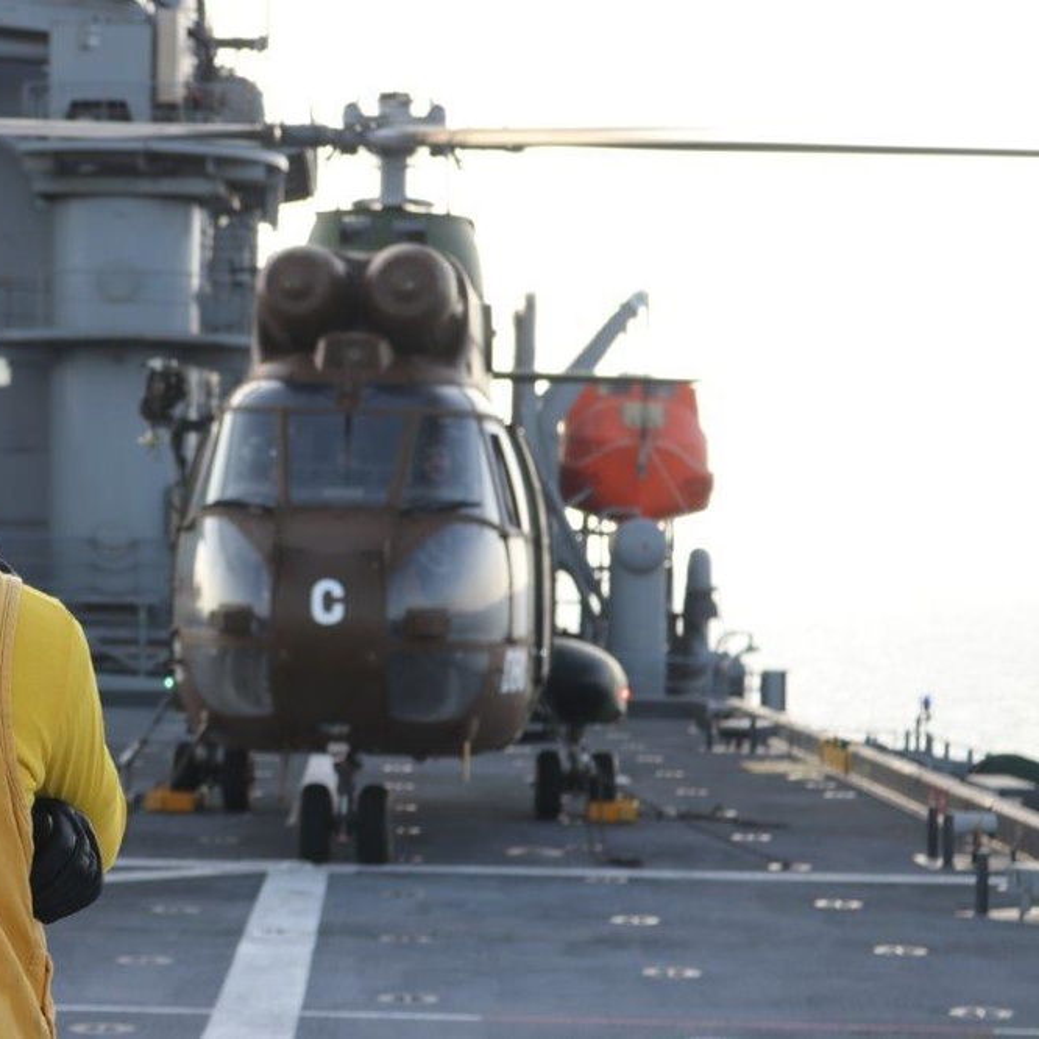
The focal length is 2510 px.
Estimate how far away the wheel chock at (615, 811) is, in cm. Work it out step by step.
Endpoints: (585, 810), (639, 810)
True span ≈ 35.5 cm
Span in the image = 639 - 585 = 54 px
Distance = focal length * true span / span in the image = 2510 * 35.5 / 54 = 1650.1 cm
